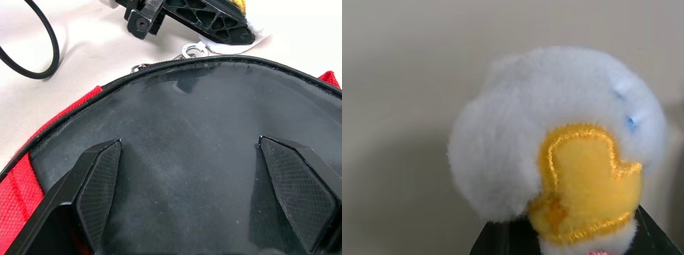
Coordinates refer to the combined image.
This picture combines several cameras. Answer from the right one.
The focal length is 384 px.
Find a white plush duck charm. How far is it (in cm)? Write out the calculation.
Pixel: (557, 147)
Edge pixels: (450, 158), (634, 211)
Span in pixels = sqrt((634 - 450)^2 + (211 - 158)^2) = 191 px
Physical span ≈ 3.4 cm
Distance = focal length * physical span / span in pixels = 384 * 3.4 / 191 = 6.8 cm
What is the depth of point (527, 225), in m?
0.07
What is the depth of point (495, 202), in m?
0.07
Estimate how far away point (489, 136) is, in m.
0.07
